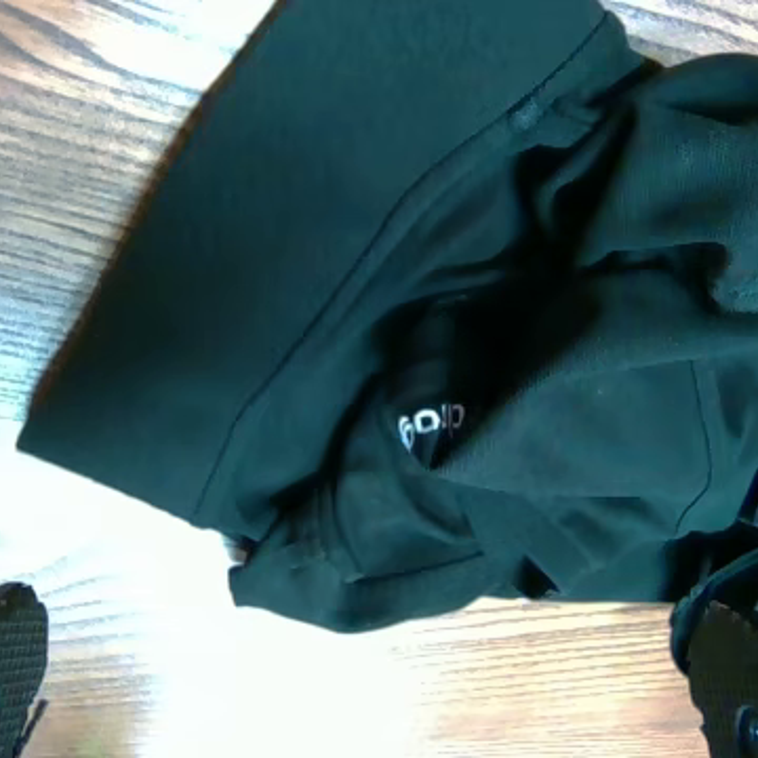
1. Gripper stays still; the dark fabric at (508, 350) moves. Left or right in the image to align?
left
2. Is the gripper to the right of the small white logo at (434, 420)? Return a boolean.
false
